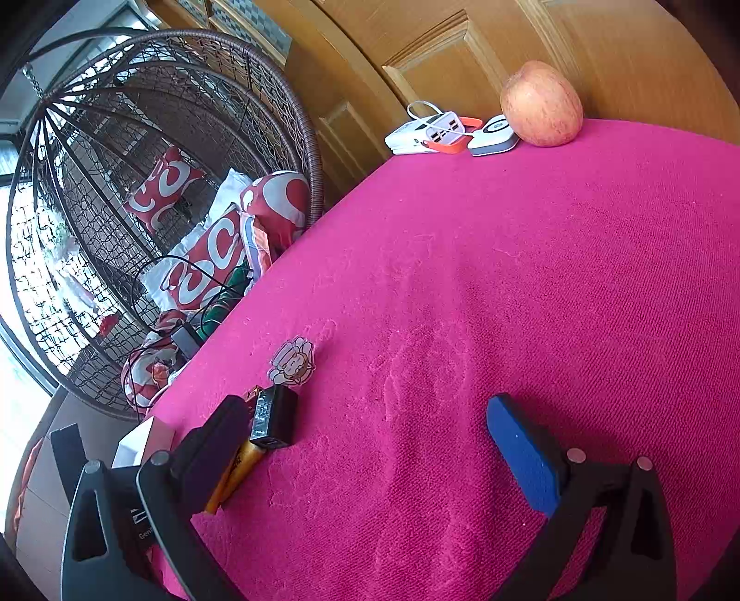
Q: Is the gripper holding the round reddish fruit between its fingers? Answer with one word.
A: No
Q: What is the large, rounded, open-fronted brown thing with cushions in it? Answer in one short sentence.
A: It is a woven hanging egg chair.
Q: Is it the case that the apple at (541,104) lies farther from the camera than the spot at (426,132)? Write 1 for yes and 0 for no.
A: 0
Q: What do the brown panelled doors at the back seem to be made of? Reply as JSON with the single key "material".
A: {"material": "wood"}
